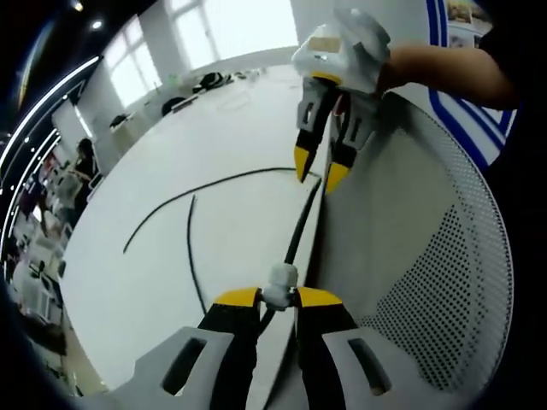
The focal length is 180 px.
Please report the distance between the lens and the surface at (358, 145).
1: 5.0cm 2: 16.3cm 3: 9.0cm
Answer: 2
Please report the distance between the lens and the surface at (271, 213).
1: 22.1cm 2: 34.7cm
Answer: 2
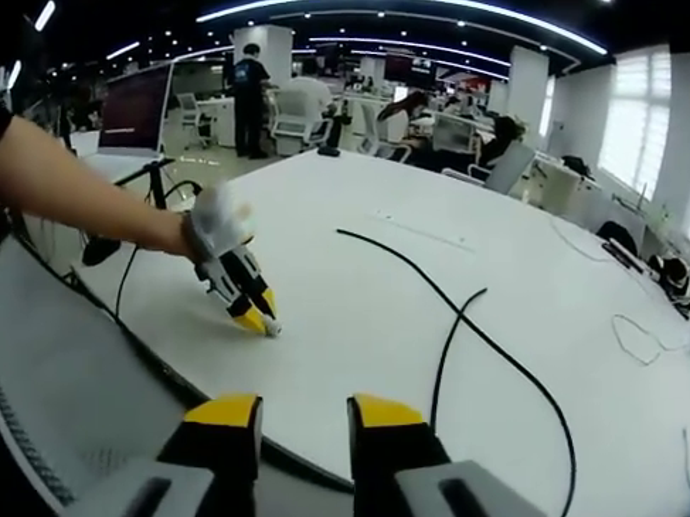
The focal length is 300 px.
Please report the distance between the lens and the surface at (353, 323).
1: 43.1cm 2: 20.7cm 3: 90.0cm 4: 187.8cm
Answer: 1
Please report the distance between the lens and the surface at (108, 193).
1: 24.2cm 2: 16.3cm
Answer: 1
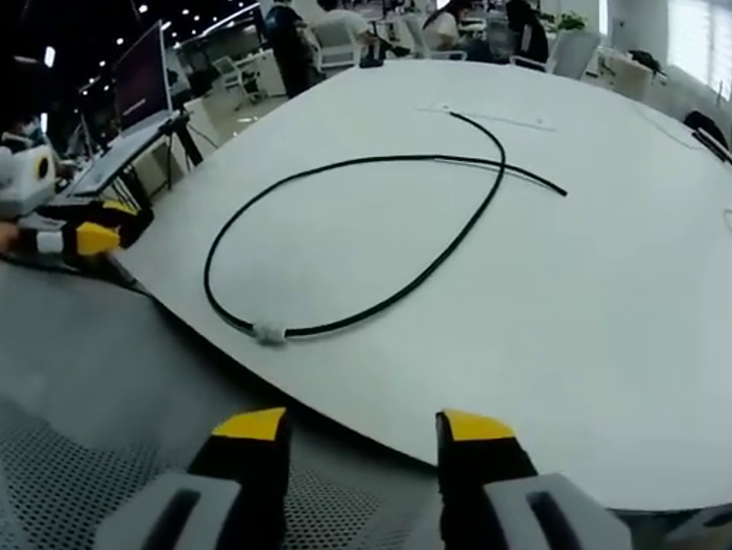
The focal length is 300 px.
Please report the distance between the lens and the surface at (197, 253).
1: 66.8cm 2: 119.1cm 3: 37.5cm 4: 212.0cm
Answer: 3
Please report the distance between the lens and the surface at (267, 373).
1: 57.4cm 2: 37.1cm 3: 24.0cm 4: 15.6cm
Answer: 3
